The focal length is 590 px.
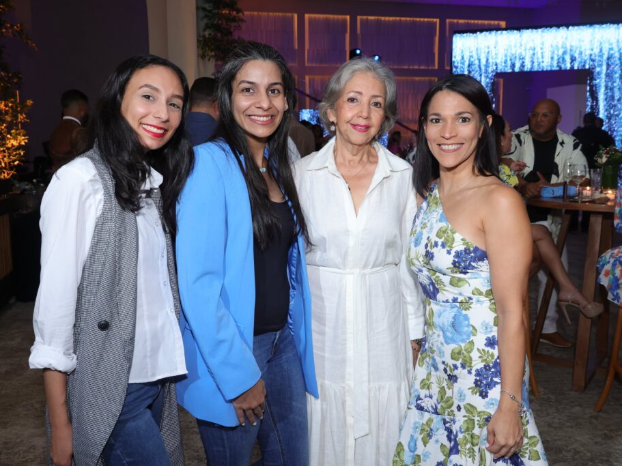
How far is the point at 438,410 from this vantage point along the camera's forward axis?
6.25 ft

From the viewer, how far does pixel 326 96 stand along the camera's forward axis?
224cm

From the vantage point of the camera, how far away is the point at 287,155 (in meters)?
2.06

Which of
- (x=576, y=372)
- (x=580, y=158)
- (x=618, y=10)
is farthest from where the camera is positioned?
(x=618, y=10)

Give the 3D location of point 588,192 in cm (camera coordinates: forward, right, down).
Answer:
(381, 179, -26)

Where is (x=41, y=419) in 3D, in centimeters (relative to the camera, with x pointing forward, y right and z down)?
(335, -154, 106)

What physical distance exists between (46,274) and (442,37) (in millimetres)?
16543

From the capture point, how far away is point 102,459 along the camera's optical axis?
4.84ft

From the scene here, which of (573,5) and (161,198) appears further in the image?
(573,5)

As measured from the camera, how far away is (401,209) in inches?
86.3

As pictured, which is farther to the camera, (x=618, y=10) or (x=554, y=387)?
(x=618, y=10)

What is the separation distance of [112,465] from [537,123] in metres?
4.07

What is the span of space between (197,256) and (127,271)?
211mm

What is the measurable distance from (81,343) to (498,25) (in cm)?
1734

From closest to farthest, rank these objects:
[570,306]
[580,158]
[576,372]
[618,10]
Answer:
[576,372]
[580,158]
[570,306]
[618,10]

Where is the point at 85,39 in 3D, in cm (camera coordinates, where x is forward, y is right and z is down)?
(1062, -409, -349)

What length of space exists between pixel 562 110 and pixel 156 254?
1382 cm

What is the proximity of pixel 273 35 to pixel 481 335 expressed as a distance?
14603 millimetres

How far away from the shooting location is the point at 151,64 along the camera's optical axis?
1570 millimetres

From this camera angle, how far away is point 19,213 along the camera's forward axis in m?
5.97

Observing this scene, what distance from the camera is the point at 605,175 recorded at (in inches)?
157

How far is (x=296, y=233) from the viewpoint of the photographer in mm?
1927
